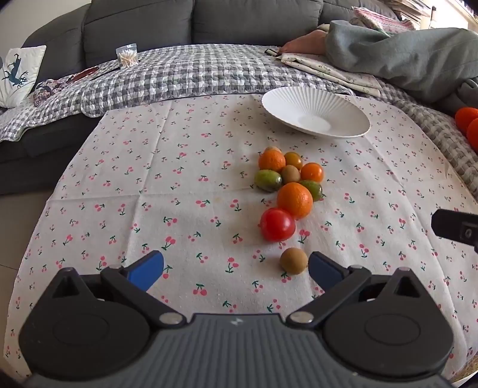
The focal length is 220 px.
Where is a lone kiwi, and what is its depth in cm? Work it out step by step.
Pixel: (294, 261)
Opposite edges: (293, 247), (293, 275)
Apparent size = 275 − 247 = 28 px
Physical size ≈ 2.8 cm
Depth = focal length × physical size ÷ apparent size = 220 × 2.8 ÷ 28 = 22.0 cm
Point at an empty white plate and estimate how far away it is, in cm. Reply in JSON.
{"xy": [315, 112], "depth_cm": 43.1}
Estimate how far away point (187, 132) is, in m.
0.397
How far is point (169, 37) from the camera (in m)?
0.775
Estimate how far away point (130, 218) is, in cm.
26.6
